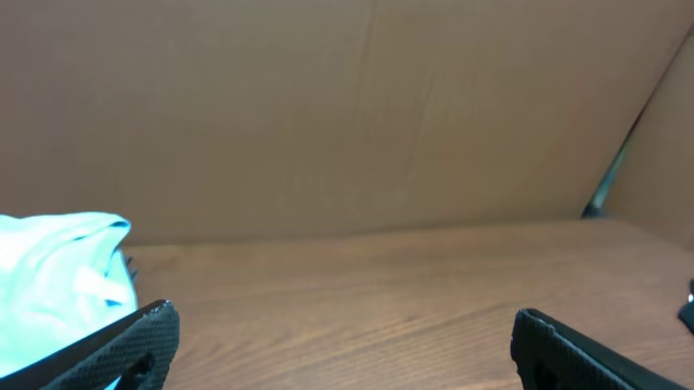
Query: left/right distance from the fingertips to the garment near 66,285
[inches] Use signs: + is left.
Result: 10.0
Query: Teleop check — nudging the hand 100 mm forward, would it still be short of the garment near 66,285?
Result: yes
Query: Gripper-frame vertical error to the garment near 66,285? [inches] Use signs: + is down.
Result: 5.4
